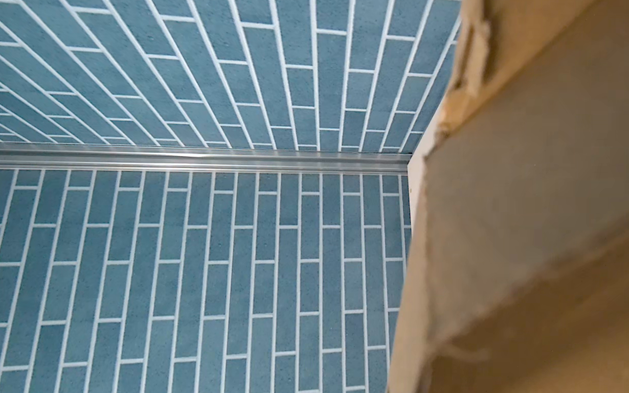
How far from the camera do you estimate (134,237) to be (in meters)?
0.700

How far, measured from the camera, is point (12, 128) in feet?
2.221

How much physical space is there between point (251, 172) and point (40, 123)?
31.6 cm

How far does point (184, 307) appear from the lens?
65.8 centimetres

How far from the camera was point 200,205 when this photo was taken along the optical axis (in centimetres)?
71.5

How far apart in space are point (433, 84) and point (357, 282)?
1.192 feet

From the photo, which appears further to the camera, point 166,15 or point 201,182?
point 201,182

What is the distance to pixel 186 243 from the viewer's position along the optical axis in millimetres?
694

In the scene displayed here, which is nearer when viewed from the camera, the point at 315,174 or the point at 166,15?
the point at 166,15

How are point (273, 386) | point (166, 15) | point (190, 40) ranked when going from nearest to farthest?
point (166, 15) → point (190, 40) → point (273, 386)

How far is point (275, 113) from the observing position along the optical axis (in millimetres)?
598

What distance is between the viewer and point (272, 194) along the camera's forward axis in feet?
2.354

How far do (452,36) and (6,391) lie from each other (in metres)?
0.823

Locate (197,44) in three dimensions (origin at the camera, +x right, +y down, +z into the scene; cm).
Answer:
(-13.2, -16.7, 46.4)

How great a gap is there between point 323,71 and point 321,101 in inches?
2.70

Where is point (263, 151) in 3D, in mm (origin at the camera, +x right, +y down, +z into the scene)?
(-92, -79, 720)

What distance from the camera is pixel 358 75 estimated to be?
495mm

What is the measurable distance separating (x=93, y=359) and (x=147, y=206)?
250mm

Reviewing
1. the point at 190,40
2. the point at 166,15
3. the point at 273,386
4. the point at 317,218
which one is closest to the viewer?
the point at 166,15

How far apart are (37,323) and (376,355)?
1.855 feet

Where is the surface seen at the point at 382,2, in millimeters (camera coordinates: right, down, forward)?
(76, -194, 380)

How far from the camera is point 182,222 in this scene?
27.78 inches
